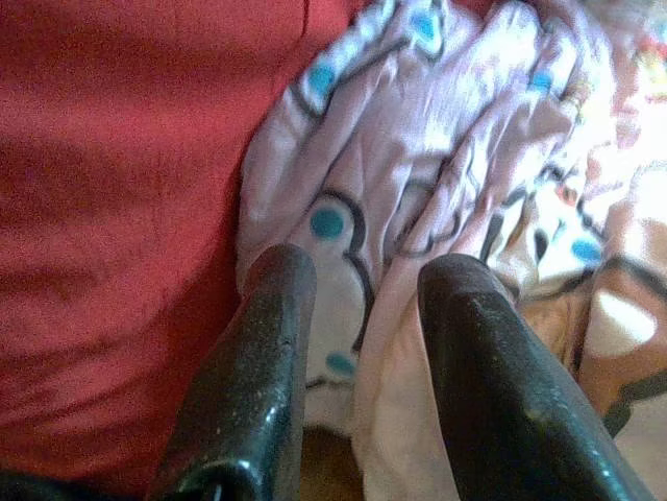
For the log: distance between the surface at (x=131, y=159) and the surface at (x=359, y=456)?
0.302m

For the log: distance between the surface at (x=167, y=207) and the surface at (x=195, y=225)?
0.050m

For the log: distance between the surface at (x=645, y=88) and the surface at (x=113, y=326)?
0.620m

Say the depth of the surface at (x=451, y=220).
0.328m

Which sits in front relative to the camera, the surface at (x=131, y=159) or the surface at (x=113, y=326)?
The surface at (x=131, y=159)

what depth is the surface at (x=167, y=207) at
0.255m

